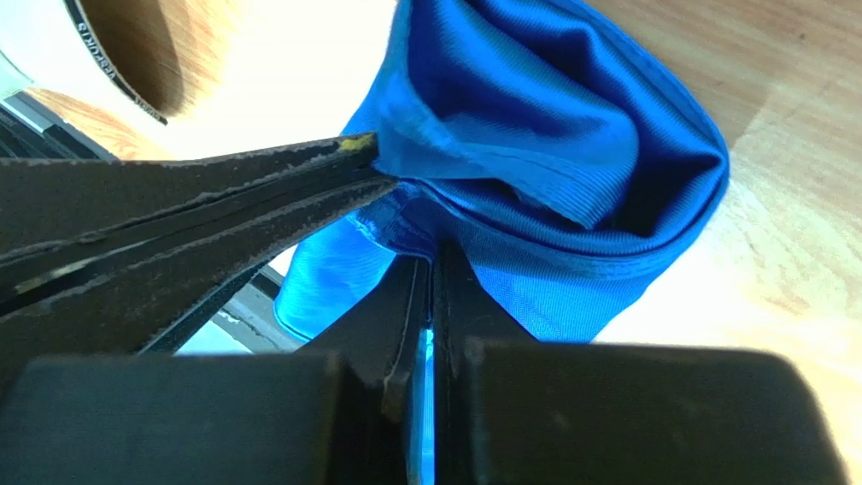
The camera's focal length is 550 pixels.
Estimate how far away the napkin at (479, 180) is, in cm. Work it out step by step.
Actual span ≈ 7.5 cm
Edge pixels: (346, 125), (673, 261)
Span in the image = √((673 - 346)² + (261 - 125)²) = 354 px
Depth = focal length × actual span / span in the image = 550 × 7.5 / 354 = 11.7 cm
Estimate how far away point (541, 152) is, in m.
0.108
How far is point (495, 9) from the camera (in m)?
0.112
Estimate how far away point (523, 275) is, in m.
0.122
